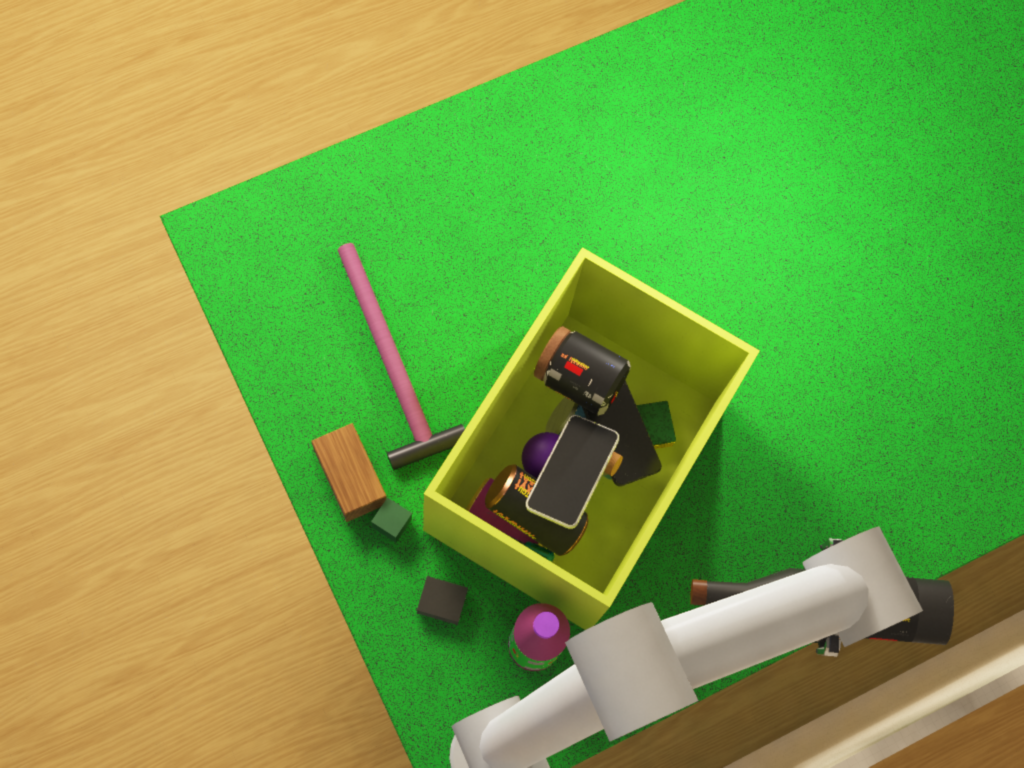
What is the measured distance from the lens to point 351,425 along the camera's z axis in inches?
76.47

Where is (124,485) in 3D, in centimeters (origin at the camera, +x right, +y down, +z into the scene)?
(-76.8, 20.1, 287.2)

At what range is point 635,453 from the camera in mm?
1876

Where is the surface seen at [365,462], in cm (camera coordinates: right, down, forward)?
(-19.5, 10.4, 192.8)

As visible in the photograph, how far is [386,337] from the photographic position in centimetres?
200.9

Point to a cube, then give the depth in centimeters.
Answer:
[391, 520], 191.8 centimeters

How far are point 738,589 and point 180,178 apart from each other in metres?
1.80

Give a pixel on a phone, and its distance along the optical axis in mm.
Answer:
[572,471], 1820 mm

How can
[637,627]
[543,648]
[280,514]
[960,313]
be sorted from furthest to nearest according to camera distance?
[280,514] > [960,313] > [543,648] > [637,627]

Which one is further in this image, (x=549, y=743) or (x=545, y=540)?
(x=545, y=540)

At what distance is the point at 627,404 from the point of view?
189.4 centimetres

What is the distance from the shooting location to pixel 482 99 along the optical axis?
2.16 metres

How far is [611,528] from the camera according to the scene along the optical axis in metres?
1.97

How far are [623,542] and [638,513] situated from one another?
0.150 ft

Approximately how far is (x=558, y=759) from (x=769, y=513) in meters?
0.44

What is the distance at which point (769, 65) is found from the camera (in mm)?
2204

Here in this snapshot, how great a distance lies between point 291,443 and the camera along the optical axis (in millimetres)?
1981

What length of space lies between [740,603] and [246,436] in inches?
68.57

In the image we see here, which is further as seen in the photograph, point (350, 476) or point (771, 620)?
point (350, 476)
